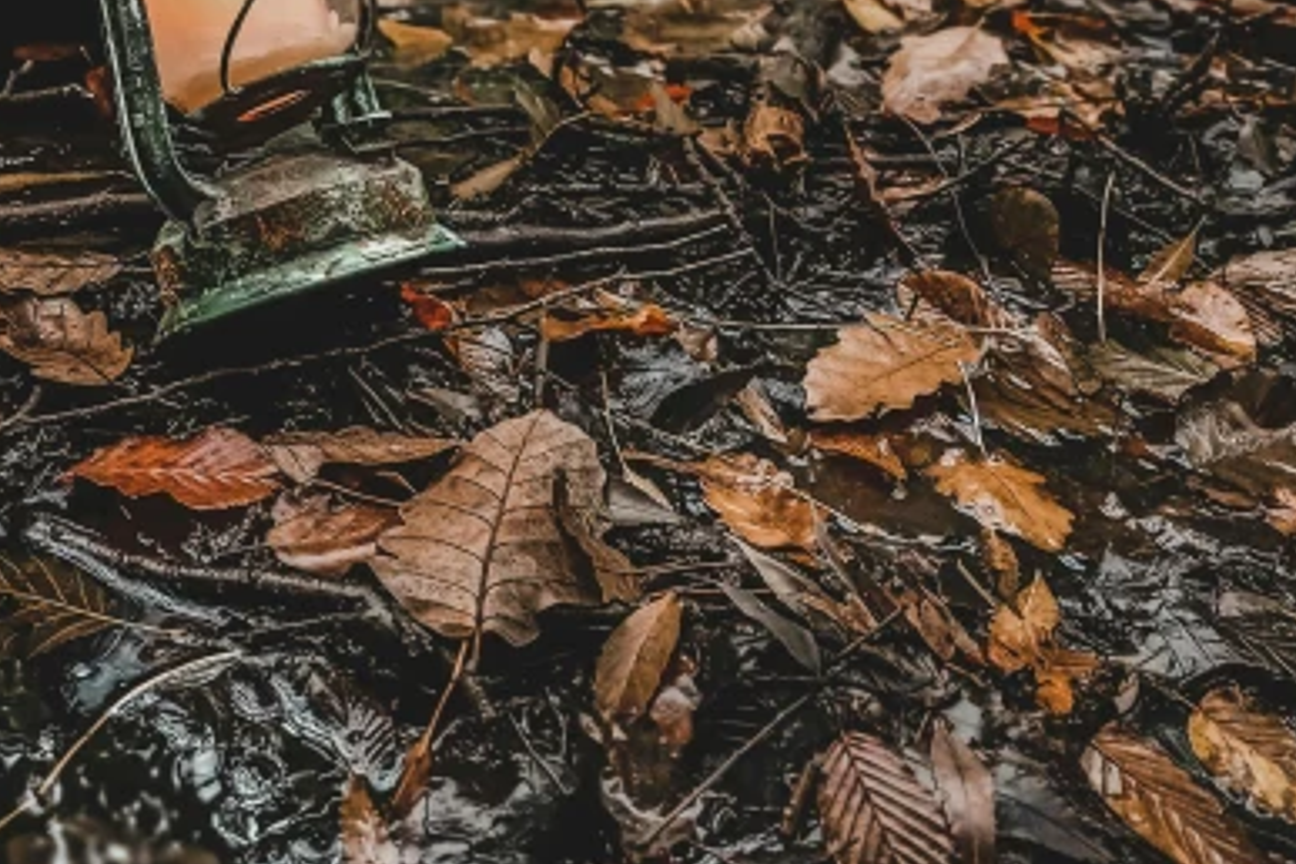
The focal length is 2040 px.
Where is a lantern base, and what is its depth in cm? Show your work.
Position in the image: (293, 236)
Opposite edges: (155, 276), (426, 192)
Apparent size = sqrt((426 - 155)^2 + (276 - 192)^2) = 284 px
Real size: about 9.5 cm
Distance = focal length * real size / apparent size = 2040 * 9.5 / 284 = 68.2 cm
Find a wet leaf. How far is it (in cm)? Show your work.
Position in the image: (507, 534)
Opposite edges: (410, 611), (597, 460)
Apparent size = sqrt((597 - 410)^2 + (611 - 460)^2) = 240 px
Real size: about 7.4 cm
Distance = focal length * real size / apparent size = 2040 * 7.4 / 240 = 62.9 cm
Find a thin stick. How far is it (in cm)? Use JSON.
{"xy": [82, 745], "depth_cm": 58.8}
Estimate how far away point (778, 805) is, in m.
0.576
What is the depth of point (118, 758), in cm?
58.6
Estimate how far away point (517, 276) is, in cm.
79.3
